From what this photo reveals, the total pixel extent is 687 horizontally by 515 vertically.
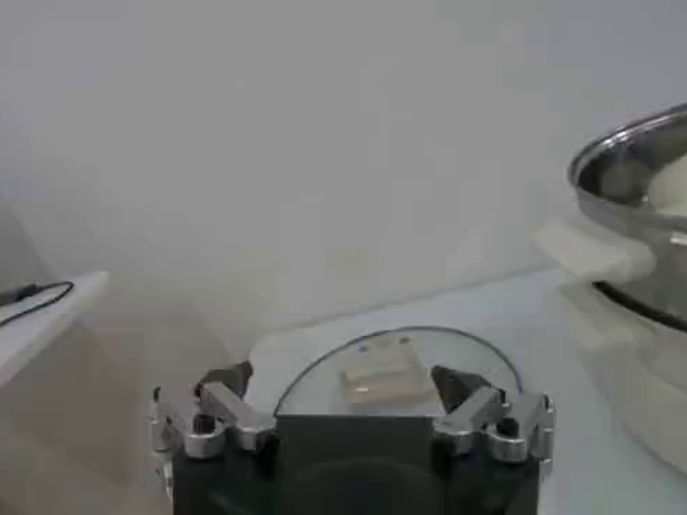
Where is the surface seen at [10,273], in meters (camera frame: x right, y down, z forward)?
(-0.590, 0.029, 0.783)

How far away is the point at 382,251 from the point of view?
27.62 inches

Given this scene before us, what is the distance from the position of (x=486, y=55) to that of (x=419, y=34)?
0.087 meters

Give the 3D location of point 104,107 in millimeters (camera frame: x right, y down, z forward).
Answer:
(-348, -219, 651)

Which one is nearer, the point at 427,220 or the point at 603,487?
the point at 603,487

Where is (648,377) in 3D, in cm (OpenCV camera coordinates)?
(21.8, 8.6, 34.0)

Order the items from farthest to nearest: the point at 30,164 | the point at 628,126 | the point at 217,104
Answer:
1. the point at 30,164
2. the point at 217,104
3. the point at 628,126

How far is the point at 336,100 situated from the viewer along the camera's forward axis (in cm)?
62.0

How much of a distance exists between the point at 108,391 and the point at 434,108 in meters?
0.781

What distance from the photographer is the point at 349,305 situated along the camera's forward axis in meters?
0.745

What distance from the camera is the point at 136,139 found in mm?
666

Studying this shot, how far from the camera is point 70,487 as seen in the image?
100.8 cm

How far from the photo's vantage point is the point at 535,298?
622 millimetres

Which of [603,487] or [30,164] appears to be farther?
[30,164]

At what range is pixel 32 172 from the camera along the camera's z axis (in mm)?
701

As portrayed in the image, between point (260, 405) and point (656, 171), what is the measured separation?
1.654ft

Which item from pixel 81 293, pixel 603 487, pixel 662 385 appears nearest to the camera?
pixel 662 385

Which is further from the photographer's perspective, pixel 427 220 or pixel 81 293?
pixel 427 220

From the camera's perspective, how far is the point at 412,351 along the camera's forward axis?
54.5 centimetres

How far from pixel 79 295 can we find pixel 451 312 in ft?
1.623

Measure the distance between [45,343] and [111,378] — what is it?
41.2cm

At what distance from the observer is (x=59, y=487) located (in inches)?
39.83

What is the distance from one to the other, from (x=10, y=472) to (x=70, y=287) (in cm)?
73.3
